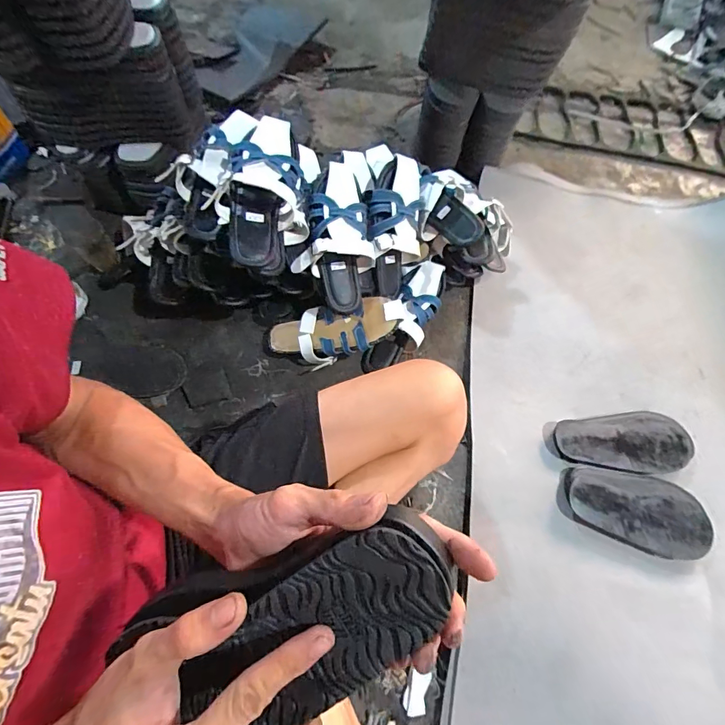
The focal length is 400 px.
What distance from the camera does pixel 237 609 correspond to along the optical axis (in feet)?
0.723

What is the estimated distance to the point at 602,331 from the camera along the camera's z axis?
2.576ft

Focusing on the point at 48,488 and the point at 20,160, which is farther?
the point at 20,160

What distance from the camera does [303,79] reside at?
3.437 ft

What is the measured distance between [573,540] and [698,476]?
267 millimetres

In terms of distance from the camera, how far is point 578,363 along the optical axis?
29.44 inches

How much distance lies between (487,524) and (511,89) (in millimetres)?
772

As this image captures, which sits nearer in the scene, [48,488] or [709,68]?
[48,488]

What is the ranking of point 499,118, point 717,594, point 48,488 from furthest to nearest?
point 499,118
point 717,594
point 48,488

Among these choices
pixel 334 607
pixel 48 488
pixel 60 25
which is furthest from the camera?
pixel 60 25

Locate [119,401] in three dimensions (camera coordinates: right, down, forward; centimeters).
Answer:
(-23.0, 3.7, 38.1)

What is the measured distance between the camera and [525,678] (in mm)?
546

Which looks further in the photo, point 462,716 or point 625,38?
point 625,38

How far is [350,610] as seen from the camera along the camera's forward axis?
21.8cm

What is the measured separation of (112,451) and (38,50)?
1.849 ft

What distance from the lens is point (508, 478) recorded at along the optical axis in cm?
63.1

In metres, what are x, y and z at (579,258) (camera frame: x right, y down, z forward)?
(0.453, -0.217, 0.845)

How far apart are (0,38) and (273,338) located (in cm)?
51.6

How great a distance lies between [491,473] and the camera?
63.0 cm

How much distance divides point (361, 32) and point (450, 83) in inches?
21.24

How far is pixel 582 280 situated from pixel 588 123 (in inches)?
19.88

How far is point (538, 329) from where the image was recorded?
779mm

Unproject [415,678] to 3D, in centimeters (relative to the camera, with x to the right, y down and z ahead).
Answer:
(7.3, 43.9, 55.4)
